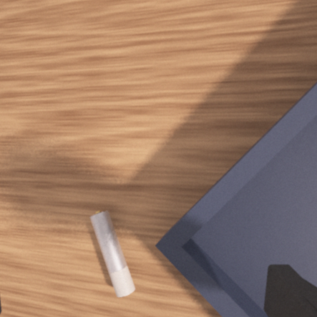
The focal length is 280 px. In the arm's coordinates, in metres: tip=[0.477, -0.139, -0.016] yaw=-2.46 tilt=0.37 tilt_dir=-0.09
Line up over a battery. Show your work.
Battery: pixel (112, 253)
Going straight down, the gripper lands at: (158, 252)
Offset right in the picture ≈ -0.022 m
Offset up in the picture ≈ 0.000 m
Picture right, in the arm's axes = (cos(yaw), sin(yaw)) = (cos(-2.46), sin(-2.46)) = (-0.777, -0.630)
Picture up, in the arm's axes = (-sin(yaw), cos(yaw)) = (0.630, -0.777)
Move = offset right · picture right + offset up · picture up = -0.022 · (-0.777, -0.630) + 0.000 · (0.630, -0.777) = (0.017, 0.014) m
Goal = tip + move = (0.477, -0.139) + (0.017, 0.014) = (0.494, -0.125) m
Distance to move = √(0.017² + 0.014²) = 0.022 m
Already lined up (within 0.02 m)? 0.022 ≥ 0.02, so no
